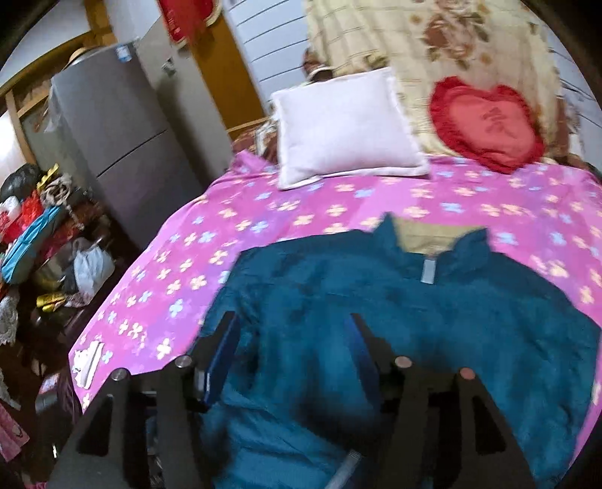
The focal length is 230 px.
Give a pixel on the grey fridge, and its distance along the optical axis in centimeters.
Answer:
[113, 151], 81.7 centimeters

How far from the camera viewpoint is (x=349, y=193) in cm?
49.9

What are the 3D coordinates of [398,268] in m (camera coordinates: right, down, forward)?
(0.138, 0.014, 0.274)

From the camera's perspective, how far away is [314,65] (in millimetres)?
565

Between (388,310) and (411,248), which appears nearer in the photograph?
(388,310)

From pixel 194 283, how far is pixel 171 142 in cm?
111.7

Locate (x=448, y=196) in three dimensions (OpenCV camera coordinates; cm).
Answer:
(32.7, -12.7, 38.7)

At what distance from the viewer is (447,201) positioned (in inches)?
14.83

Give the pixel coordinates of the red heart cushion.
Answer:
[489,124]

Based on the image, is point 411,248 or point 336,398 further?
point 411,248

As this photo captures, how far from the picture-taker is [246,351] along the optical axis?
0.792ft

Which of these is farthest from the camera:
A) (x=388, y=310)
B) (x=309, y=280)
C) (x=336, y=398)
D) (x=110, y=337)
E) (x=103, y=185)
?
(x=103, y=185)

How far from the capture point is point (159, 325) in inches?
14.95

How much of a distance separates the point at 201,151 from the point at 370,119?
136.1 centimetres

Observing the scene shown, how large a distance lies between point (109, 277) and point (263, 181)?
3.228 ft

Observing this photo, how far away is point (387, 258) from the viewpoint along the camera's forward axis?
29.3cm

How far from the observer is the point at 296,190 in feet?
1.92

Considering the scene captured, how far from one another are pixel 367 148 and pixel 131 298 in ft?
2.37

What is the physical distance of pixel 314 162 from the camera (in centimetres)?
57.6
